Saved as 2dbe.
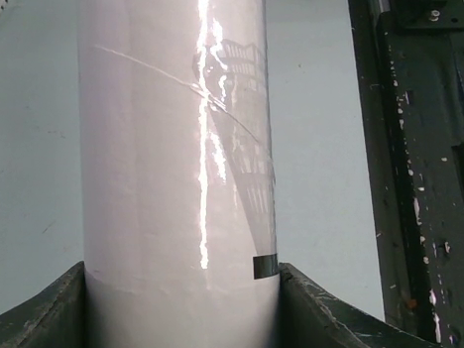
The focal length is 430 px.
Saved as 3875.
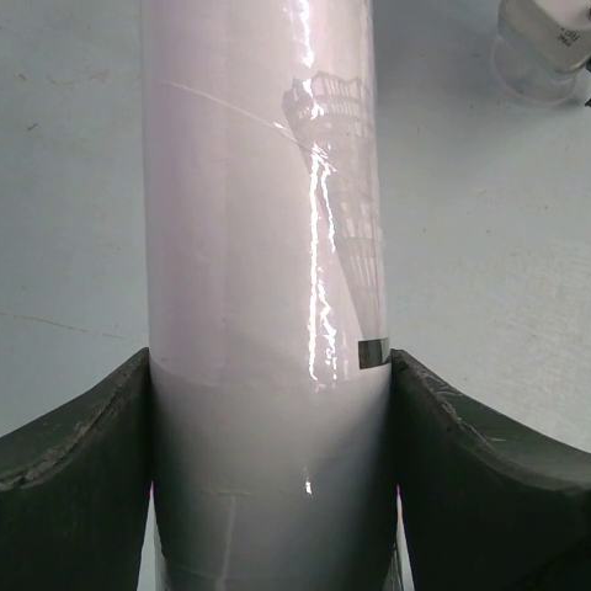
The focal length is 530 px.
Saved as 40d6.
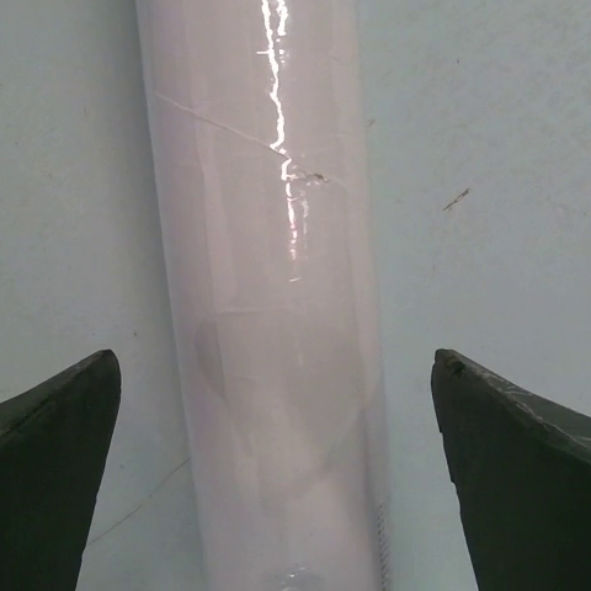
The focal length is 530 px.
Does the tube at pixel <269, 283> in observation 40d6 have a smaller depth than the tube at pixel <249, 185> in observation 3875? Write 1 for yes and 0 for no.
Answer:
0
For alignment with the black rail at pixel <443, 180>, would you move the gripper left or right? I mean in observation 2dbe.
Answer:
right
